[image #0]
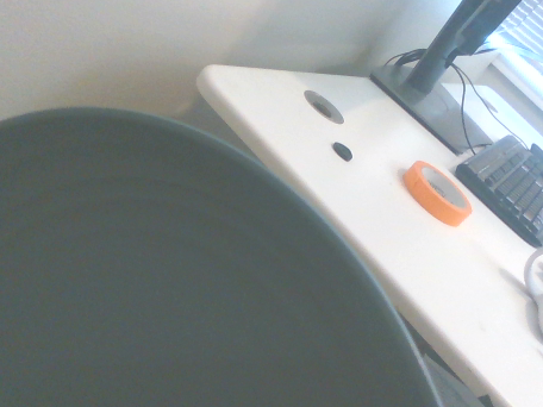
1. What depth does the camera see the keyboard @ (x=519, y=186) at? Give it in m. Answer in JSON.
{"answer_m": 1.254}
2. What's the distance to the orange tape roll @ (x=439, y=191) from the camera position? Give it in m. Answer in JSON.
{"answer_m": 1.014}
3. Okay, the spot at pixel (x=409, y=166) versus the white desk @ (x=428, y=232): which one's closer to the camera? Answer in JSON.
{"answer": "white desk @ (x=428, y=232)"}
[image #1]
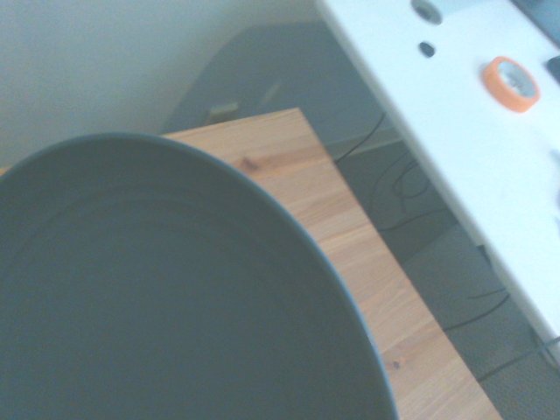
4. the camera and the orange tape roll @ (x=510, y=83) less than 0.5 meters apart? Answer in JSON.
{"answer": false}
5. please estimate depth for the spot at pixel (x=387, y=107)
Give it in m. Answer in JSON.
{"answer_m": 0.781}
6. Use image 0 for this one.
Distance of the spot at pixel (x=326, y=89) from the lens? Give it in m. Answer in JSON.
{"answer_m": 1.071}
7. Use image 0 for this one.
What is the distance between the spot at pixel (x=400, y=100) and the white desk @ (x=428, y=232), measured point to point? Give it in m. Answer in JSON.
{"answer_m": 0.422}
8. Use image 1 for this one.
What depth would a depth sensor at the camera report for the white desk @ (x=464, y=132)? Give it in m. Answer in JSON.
{"answer_m": 0.810}
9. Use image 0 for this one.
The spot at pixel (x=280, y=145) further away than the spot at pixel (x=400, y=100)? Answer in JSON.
{"answer": false}
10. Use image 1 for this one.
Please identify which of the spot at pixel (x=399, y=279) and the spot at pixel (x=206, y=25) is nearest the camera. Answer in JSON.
{"answer": "spot at pixel (x=399, y=279)"}
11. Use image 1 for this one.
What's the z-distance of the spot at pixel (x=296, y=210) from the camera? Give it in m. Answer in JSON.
{"answer_m": 0.604}
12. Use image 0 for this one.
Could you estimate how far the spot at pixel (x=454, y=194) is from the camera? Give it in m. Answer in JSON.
{"answer_m": 1.007}
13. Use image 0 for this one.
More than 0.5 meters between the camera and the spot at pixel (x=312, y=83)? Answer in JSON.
{"answer": true}
